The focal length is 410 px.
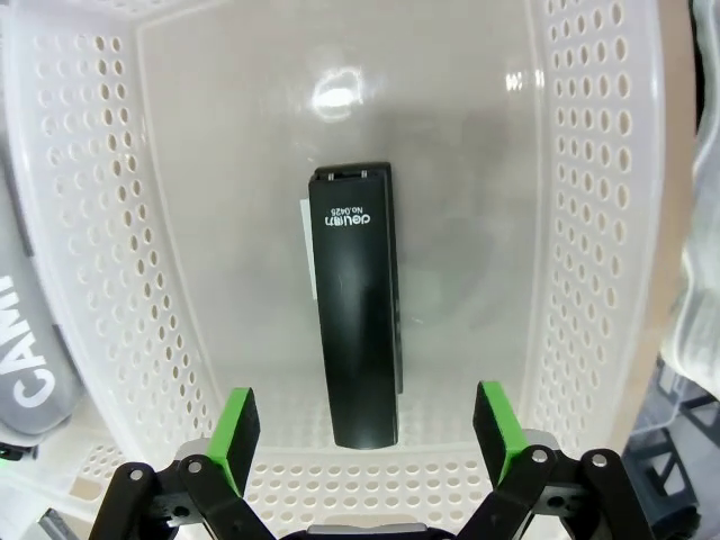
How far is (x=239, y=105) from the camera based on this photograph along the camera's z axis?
0.537ft

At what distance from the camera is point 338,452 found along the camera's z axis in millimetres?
237

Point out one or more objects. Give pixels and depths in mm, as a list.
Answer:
- stapler (358,302): 151 mm

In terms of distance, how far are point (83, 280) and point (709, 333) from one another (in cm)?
40.0

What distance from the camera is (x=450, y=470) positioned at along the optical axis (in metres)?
0.22

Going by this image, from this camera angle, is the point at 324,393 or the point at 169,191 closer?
the point at 169,191

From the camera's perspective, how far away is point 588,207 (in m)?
0.13

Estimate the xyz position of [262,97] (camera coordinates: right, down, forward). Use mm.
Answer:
(-42, -77, 162)

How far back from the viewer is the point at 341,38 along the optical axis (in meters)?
0.15

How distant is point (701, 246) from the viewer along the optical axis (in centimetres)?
21.7

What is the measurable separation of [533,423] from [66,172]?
0.837 feet

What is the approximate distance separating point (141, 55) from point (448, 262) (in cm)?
17.8

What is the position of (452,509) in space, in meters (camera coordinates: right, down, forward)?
(0.050, 0.127, 0.195)

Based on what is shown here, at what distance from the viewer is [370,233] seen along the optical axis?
14.3 centimetres

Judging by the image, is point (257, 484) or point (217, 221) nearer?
point (217, 221)

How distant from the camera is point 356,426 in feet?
0.55

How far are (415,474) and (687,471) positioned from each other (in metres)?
1.71

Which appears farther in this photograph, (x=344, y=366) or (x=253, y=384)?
(x=253, y=384)
